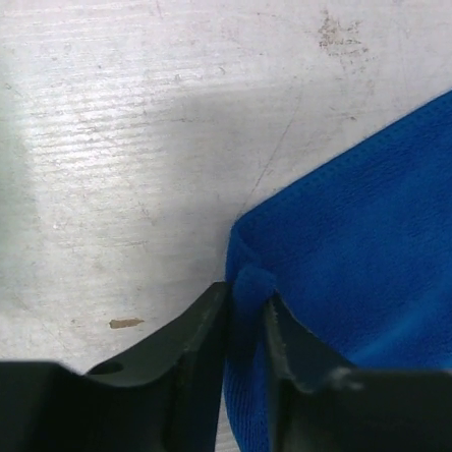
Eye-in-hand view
Question: lateral offset of the blue towel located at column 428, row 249 from the end effector's fingertips. Answer in a sentence.
Answer: To be in line with the blue towel, the fingertips should slide 76 mm to the right.

